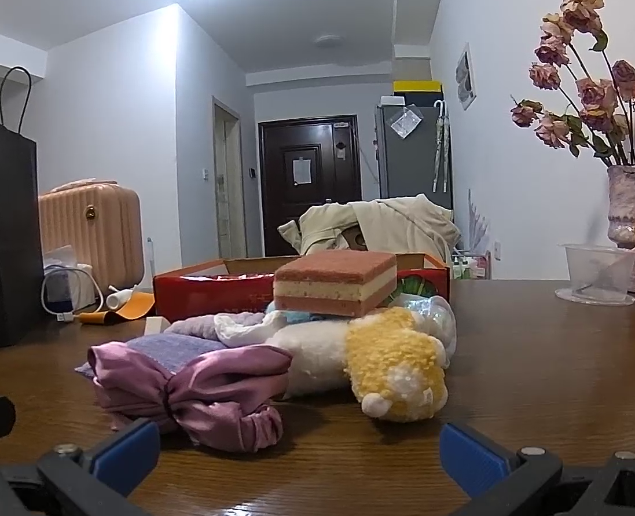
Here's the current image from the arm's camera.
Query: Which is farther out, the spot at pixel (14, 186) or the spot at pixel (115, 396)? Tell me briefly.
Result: The spot at pixel (14, 186) is deeper.
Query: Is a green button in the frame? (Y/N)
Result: N
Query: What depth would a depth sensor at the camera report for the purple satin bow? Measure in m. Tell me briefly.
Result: Roughly 0.215m from the viewpoint.
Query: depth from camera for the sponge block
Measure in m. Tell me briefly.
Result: 0.303m.
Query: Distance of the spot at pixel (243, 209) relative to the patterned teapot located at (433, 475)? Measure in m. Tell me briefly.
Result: This image doesn't seem to have a patterned teapot in it.
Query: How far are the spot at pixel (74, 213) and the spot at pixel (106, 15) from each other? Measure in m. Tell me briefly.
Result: They're about 3.039m apart.
